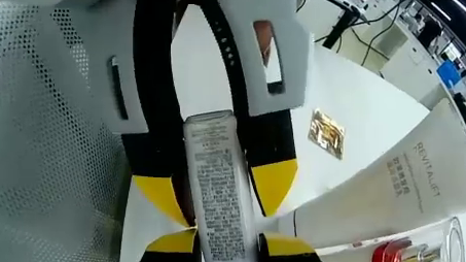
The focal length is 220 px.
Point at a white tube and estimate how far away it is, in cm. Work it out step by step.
Position in the image: (216, 161)
Edges: (196, 222), (252, 212)
Apparent size = sqrt((252 - 196)^2 + (222 - 212)^2) = 57 px
Real size: about 2.8 cm
Distance = focal length * real size / apparent size = 220 * 2.8 / 57 = 10.8 cm
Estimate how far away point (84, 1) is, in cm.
5.3
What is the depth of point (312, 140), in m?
0.287
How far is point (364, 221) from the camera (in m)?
0.112
